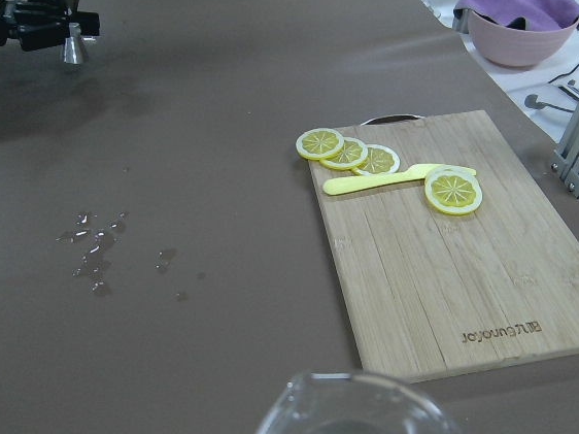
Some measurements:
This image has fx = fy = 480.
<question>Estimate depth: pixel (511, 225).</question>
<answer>47.5 centimetres</answer>
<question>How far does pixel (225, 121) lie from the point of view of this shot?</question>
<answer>64.3 centimetres</answer>
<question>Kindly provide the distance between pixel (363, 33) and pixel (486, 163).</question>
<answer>36.9 centimetres</answer>
